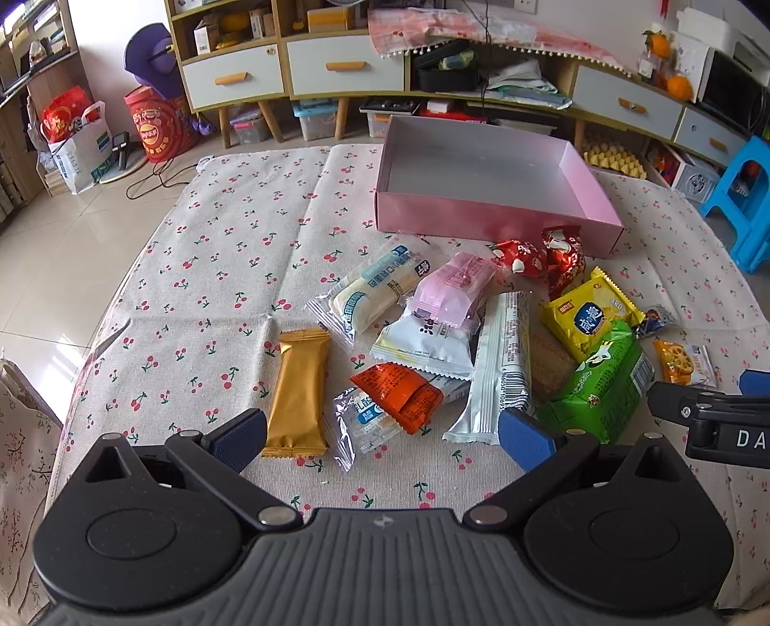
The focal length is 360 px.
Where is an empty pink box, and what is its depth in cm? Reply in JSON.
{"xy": [485, 212], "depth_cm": 29.7}
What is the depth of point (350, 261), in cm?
31.0
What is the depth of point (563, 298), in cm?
26.2
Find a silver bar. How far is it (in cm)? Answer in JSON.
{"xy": [498, 371], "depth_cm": 18.6}
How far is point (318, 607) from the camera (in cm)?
3.8
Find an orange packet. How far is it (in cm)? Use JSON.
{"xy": [403, 394], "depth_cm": 19.3}
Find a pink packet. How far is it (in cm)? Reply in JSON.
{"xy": [452, 289], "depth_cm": 23.0}
